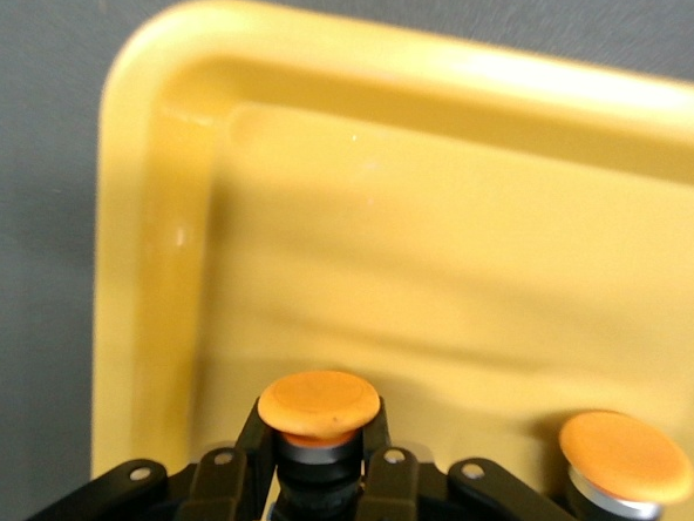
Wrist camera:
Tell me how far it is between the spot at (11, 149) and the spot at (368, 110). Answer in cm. 13.4
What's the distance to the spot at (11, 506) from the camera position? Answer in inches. 8.2
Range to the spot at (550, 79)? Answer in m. 0.120
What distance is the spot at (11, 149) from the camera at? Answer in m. 0.167
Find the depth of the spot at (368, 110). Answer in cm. 14.5
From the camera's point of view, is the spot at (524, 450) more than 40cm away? no
